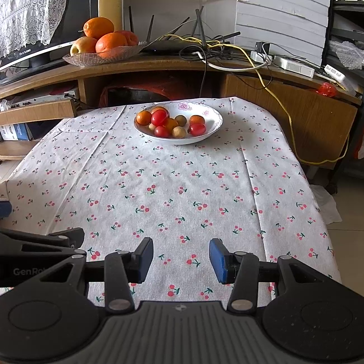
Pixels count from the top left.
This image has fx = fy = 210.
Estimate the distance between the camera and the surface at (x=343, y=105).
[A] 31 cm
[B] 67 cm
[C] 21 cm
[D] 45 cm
D

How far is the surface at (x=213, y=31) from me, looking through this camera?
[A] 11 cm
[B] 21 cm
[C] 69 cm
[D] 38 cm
C

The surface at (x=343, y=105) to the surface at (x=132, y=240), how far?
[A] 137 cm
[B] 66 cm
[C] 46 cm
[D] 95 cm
B

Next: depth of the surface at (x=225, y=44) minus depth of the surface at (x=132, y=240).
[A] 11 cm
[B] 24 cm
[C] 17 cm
B

